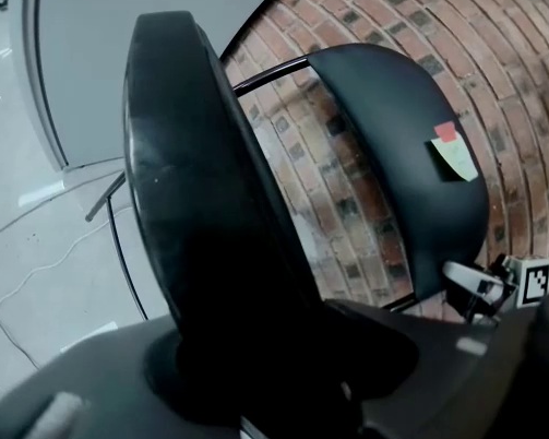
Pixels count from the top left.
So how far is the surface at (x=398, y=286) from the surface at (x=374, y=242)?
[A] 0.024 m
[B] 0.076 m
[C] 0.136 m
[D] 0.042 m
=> [C] 0.136 m
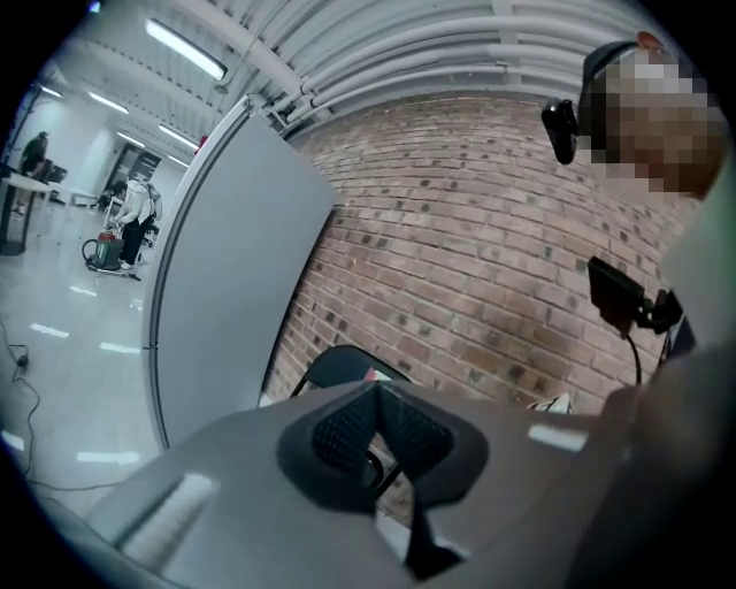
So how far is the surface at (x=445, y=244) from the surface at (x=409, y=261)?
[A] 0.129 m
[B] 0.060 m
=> [A] 0.129 m
